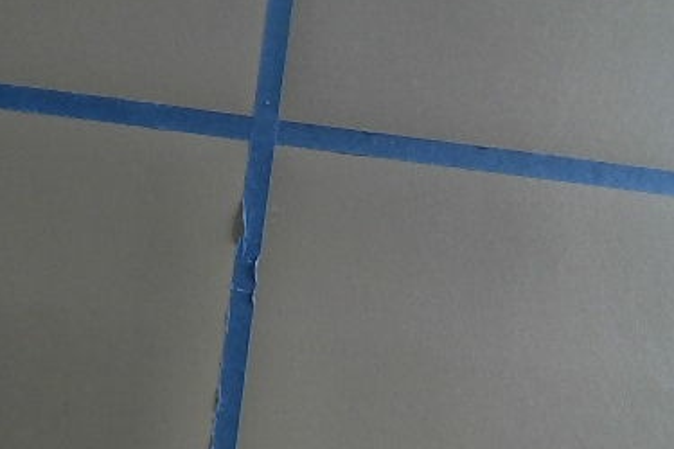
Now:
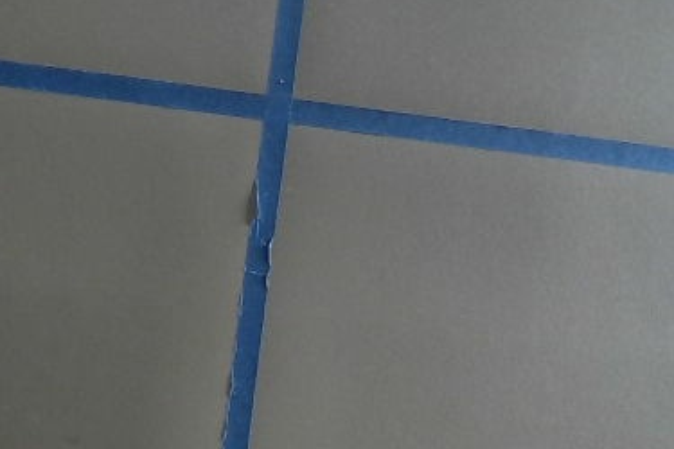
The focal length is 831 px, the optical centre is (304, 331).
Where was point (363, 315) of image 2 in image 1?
[348, 331]
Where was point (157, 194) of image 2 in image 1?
[145, 213]
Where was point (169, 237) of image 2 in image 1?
[157, 256]
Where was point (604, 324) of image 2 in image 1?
[584, 340]
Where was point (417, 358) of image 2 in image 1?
[401, 373]
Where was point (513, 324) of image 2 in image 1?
[494, 340]
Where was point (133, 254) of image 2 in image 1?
[122, 271]
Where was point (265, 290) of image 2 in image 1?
[251, 306]
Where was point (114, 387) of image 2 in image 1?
[102, 402]
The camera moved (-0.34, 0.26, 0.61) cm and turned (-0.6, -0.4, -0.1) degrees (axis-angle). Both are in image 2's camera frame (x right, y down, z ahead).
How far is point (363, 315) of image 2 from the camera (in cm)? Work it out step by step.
In image 1: (348, 331)
Lens distortion: small
With the camera's turn undone = (348, 331) rotated by (0.6, 0.4, 0.1) degrees = (354, 322)
Disparity in x = 354 - 363 = -9 px, too small to triangulate
Depth by eye ~ 31.3 cm
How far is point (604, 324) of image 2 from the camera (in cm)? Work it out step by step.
In image 1: (584, 340)
Lens distortion: small
With the camera's turn undone = (584, 340) rotated by (0.6, 0.4, 0.1) degrees = (590, 332)
Disparity in x = 590 - 604 = -14 px
Pixels from centre = 590 - 304 = 286 px
Depth = (focal length * move right - pixels from centre * move ahead) / disparity = (831 * (-0.34) - 286 * 0.61) / (-14) = (-282.54 - 174.46) / (-14) = -457 / (-14) = 32.6 cm
